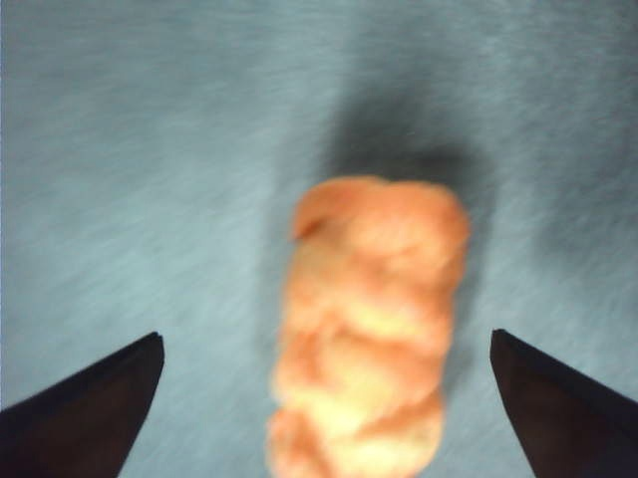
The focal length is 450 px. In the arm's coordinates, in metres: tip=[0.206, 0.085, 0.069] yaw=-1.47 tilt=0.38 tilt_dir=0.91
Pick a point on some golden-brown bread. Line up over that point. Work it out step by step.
Golden-brown bread: pixel (369, 319)
Where the gripper would land: (333, 341)
Gap right in the picture ≈ 0.010 m
Gap up in the picture ≈ 0.007 m
Picture right, in the arm's axes = (cos(yaw), sin(yaw)) = (cos(-1.47), sin(-1.47)) = (0.101, -0.995)
Picture up, in the arm's axes = (-sin(yaw), cos(yaw)) = (0.995, 0.101)
Move = gap right × picture right + gap up × picture up = 0.010 × (0.101, -0.995) + 0.007 × (0.995, 0.101) = (0.008, -0.009) m
Goal = tip + move = (0.206, 0.085) + (0.008, -0.009) = (0.214, 0.076) m
Distance to move = √(0.008² + (-0.009)²) = 0.012 m
Lined up before moving (within 0.02 m)? 0.012 < 0.02, so yes
